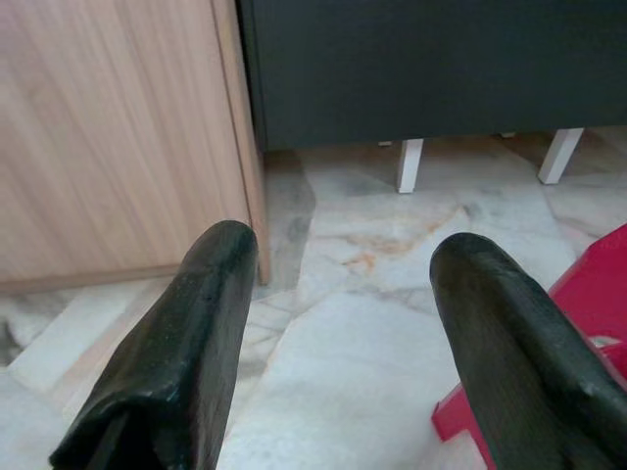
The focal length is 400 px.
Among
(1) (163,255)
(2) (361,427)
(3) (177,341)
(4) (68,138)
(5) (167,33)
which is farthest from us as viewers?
(1) (163,255)

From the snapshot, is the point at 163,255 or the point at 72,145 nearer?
the point at 72,145

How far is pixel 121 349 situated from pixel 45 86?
584 mm

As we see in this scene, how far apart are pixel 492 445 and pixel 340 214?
3.096 feet

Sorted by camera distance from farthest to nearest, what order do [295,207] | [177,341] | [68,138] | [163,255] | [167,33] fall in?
[295,207], [163,255], [68,138], [167,33], [177,341]

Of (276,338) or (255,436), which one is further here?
(276,338)

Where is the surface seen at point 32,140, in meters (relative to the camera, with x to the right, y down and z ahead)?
(-0.401, -0.133, 0.555)

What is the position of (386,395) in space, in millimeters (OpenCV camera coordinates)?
(119, 275, 677)

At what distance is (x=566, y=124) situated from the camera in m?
0.863

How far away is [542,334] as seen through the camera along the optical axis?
63 mm

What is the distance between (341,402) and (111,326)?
1.540ft

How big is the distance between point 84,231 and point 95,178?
0.123 m

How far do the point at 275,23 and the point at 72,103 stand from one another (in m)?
0.333

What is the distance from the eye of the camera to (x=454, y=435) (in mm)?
588

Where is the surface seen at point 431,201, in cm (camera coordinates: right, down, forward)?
(30.5, -8.8, 105.6)

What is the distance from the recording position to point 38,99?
1.694 feet

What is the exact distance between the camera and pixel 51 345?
0.746m

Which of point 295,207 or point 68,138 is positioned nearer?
point 68,138

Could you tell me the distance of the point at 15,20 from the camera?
451mm

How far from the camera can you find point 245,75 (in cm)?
69.7

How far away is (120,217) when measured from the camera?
672mm

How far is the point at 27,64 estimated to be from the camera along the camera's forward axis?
484 mm

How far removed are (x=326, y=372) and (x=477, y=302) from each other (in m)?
0.668
